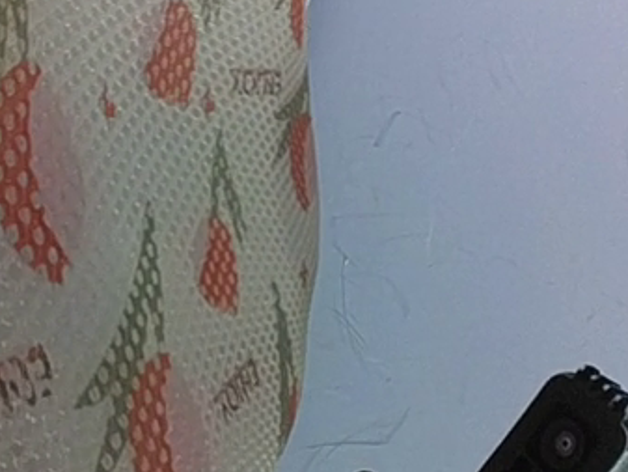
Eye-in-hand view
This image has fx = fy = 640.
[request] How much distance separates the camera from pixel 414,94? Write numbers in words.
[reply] Twenty-five inches
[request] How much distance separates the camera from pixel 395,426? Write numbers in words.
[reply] Twenty-six inches
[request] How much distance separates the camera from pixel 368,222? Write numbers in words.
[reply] Twenty-six inches
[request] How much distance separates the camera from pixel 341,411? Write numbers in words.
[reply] Twenty-six inches
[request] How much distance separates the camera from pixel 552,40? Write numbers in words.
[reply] Twenty-five inches
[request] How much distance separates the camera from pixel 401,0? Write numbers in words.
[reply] Twenty-six inches
